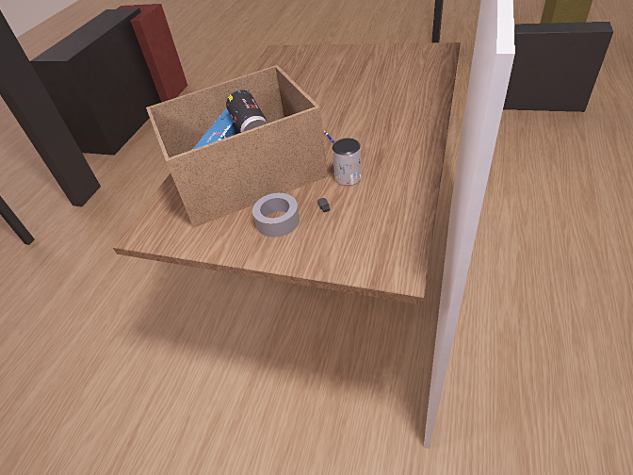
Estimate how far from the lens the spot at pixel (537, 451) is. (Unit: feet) 4.8 feet, roughly.
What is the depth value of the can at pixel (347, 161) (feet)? Depth: 3.8 feet.
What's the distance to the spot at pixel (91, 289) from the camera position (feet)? Maybe 7.0 feet.
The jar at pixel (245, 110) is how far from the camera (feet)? The camera is 3.7 feet from the jar at pixel (245, 110).
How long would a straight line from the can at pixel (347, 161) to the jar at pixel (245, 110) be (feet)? About 1.0 feet apart.
